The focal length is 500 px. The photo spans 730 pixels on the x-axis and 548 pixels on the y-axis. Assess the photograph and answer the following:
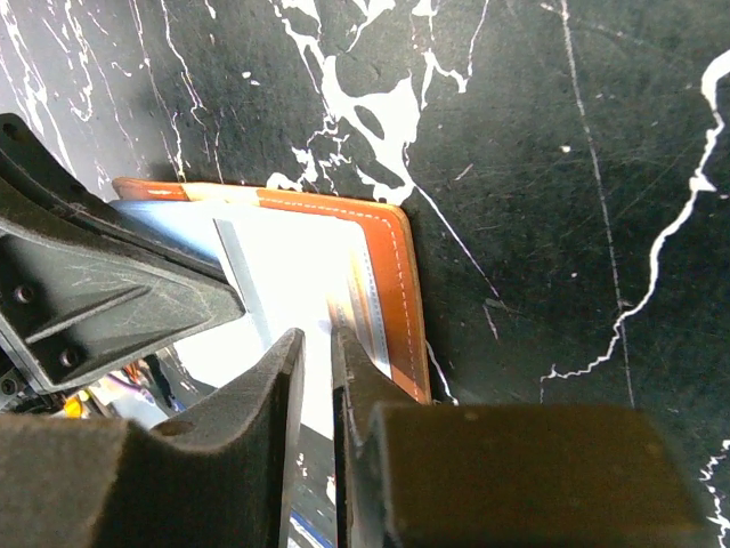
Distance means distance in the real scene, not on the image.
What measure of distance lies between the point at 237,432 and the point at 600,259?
2.79 inches

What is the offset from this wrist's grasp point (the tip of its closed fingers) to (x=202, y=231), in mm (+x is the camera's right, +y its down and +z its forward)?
(-44, -35, 28)

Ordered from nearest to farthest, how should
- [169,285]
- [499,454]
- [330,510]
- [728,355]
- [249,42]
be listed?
[499,454]
[728,355]
[249,42]
[169,285]
[330,510]

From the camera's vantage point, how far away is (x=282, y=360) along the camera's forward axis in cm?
11.0

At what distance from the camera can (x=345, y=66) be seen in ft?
0.358

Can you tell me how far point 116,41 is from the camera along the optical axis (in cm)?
16.9

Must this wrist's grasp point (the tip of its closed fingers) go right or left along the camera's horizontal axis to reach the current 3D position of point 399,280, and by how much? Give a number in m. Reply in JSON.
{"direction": "right", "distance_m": 0.024}

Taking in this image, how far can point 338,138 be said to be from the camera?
12.2 centimetres

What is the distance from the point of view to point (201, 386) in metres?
0.343

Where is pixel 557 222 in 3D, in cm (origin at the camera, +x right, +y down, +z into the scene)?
(3.6, -1.0, 9.5)

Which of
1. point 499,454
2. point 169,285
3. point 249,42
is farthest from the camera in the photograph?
point 169,285

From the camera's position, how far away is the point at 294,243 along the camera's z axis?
5.86 inches

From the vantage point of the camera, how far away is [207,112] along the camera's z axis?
155 mm

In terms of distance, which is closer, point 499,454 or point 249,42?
point 499,454

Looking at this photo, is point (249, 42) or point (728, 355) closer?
point (728, 355)

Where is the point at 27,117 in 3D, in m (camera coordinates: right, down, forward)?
(-0.202, -0.094, 0.285)

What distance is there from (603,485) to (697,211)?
6.4 centimetres

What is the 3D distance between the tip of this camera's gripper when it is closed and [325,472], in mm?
137

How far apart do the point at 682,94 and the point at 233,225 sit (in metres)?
0.129

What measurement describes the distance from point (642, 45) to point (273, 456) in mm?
85

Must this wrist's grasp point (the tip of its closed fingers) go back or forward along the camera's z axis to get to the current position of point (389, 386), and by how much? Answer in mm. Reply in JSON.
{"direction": "back", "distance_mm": 54}

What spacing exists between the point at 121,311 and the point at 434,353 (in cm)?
11.5

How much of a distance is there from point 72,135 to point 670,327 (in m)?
0.273

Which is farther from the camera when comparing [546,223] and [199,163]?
[199,163]

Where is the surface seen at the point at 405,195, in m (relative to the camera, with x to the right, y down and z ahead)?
(0.009, -0.018, 0.117)

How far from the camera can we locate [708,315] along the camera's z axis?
0.086 metres

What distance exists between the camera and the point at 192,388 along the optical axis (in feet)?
1.195
